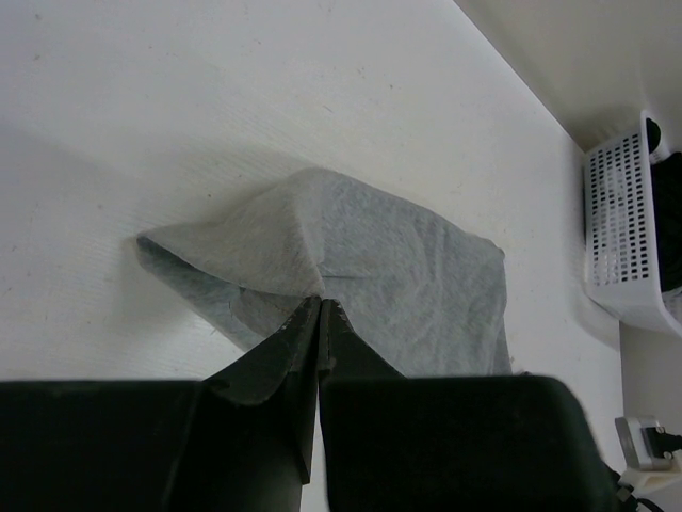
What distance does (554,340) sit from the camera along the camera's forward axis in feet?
1.878

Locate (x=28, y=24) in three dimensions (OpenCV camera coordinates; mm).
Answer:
(-167, -130, 226)

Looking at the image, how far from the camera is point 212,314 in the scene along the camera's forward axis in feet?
0.880

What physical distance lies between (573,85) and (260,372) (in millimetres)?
768

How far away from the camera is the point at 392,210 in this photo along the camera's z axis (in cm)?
38.3

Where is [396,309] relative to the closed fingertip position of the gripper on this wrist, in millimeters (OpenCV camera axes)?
(62, 26, 221)

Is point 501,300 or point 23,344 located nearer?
point 23,344

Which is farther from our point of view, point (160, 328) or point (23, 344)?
point (160, 328)

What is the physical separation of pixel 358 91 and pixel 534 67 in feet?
1.341

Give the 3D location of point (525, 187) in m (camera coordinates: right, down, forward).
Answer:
(0.272, -0.105, 0.582)

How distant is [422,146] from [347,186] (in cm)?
13.3

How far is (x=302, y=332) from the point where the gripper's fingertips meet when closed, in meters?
0.043

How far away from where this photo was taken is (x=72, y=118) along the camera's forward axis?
23.3cm

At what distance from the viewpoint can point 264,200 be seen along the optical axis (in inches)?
11.77

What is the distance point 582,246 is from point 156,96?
2.218 ft

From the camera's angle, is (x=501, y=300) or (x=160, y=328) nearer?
(x=160, y=328)

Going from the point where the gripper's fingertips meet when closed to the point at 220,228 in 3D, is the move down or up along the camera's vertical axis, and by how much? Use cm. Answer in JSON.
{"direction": "up", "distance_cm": 3.9}

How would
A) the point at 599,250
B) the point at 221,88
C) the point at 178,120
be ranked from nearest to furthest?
the point at 178,120
the point at 221,88
the point at 599,250

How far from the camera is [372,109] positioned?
0.397m

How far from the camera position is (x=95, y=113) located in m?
0.241

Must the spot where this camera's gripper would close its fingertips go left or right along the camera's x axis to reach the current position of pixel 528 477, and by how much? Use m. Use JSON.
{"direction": "right", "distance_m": 0.018}

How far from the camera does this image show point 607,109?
69.2 cm

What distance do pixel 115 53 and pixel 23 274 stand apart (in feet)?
0.471

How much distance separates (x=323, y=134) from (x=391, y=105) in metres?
0.105

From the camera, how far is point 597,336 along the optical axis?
0.672 m

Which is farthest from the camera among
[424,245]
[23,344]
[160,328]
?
[424,245]

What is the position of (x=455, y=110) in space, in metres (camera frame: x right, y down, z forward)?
(0.146, -0.180, 0.492)
